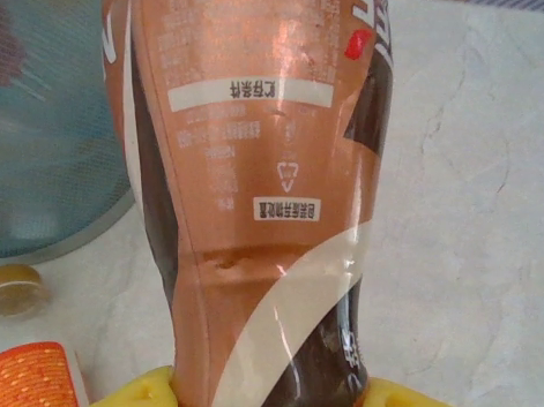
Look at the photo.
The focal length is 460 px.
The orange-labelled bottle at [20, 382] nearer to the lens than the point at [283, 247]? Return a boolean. False
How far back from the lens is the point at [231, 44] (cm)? 6.9 cm.
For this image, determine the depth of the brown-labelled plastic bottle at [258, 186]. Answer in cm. 6.9 cm.
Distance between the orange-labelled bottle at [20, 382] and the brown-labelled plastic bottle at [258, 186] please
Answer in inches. 9.4 in.
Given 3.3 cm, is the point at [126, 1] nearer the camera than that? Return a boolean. False
